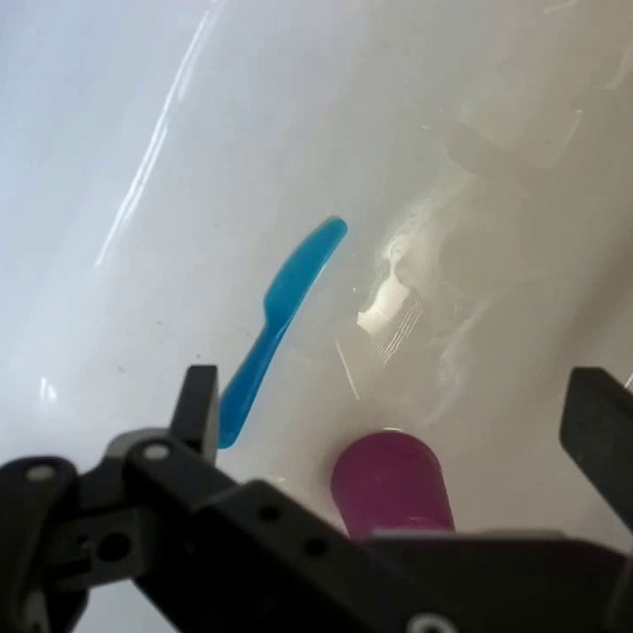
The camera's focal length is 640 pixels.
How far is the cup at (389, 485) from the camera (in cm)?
40.2
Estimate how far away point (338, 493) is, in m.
0.420
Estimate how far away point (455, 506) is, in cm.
44.5
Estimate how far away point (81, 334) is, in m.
0.402
